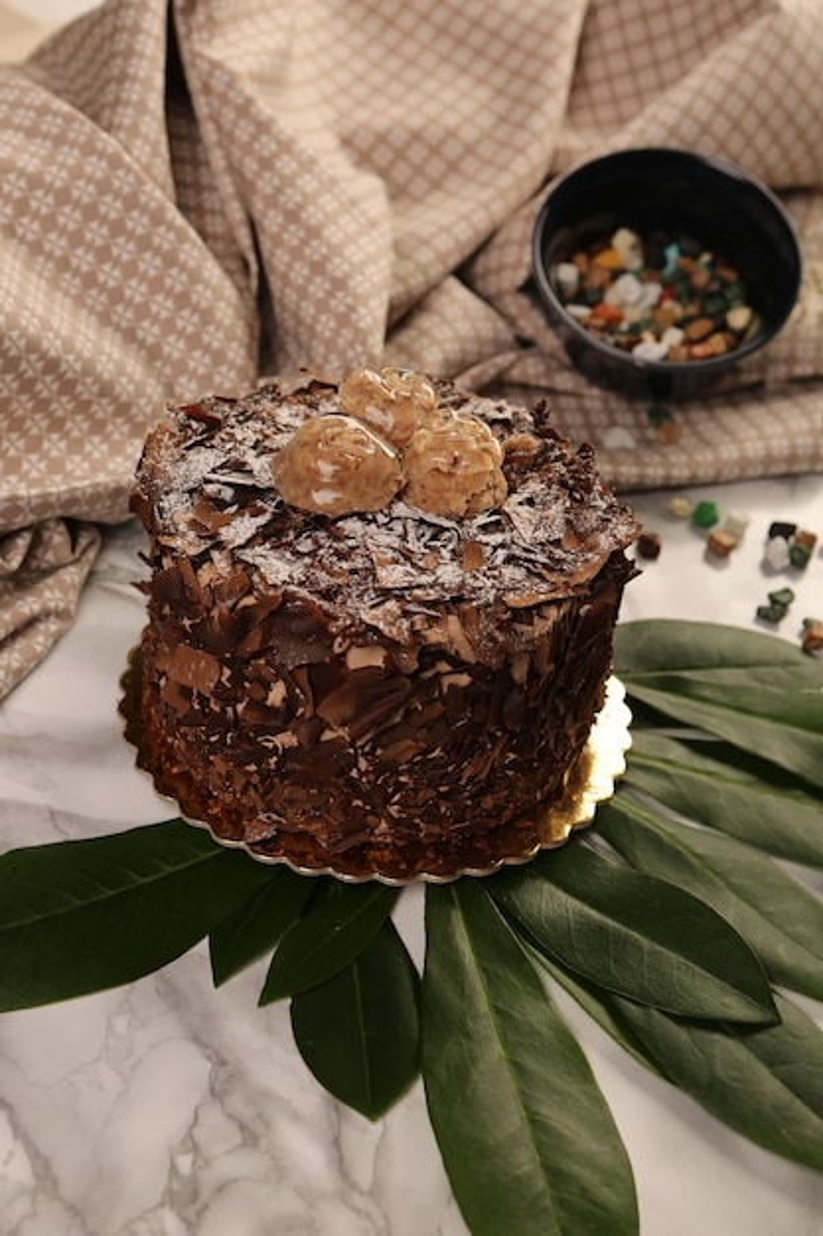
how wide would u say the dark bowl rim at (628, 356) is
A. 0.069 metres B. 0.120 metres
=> B
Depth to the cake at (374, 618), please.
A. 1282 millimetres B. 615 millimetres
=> B
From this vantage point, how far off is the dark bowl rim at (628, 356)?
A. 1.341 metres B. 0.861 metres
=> B
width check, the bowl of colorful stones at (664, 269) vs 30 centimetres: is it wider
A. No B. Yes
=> A
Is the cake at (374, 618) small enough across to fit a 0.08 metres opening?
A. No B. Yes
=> A
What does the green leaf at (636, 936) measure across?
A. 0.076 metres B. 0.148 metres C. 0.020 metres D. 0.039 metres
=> D
